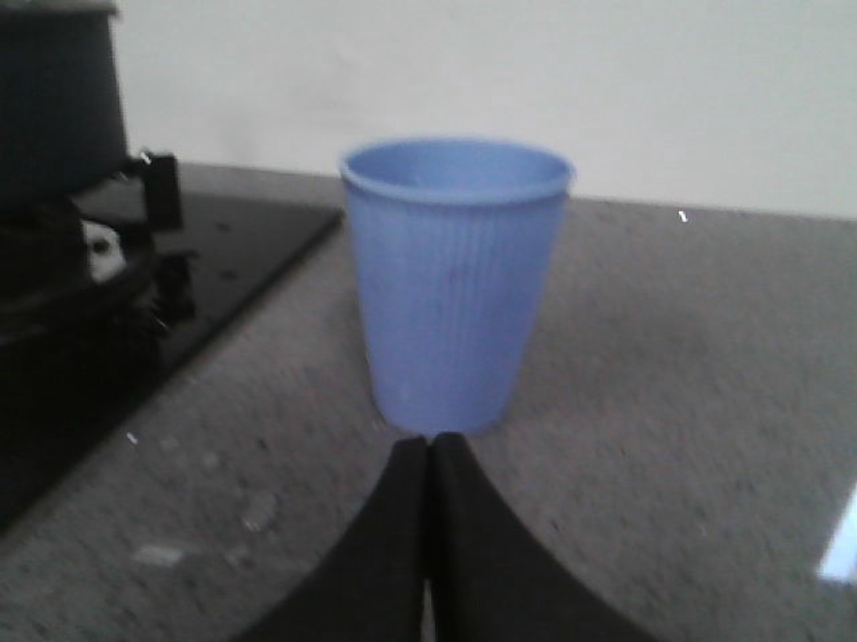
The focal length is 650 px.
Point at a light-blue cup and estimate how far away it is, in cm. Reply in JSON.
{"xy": [457, 217], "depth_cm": 20.2}
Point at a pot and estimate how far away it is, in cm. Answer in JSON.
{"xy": [63, 143], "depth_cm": 29.8}
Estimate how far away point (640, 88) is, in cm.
50.6
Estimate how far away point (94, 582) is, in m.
0.191
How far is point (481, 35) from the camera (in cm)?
51.1
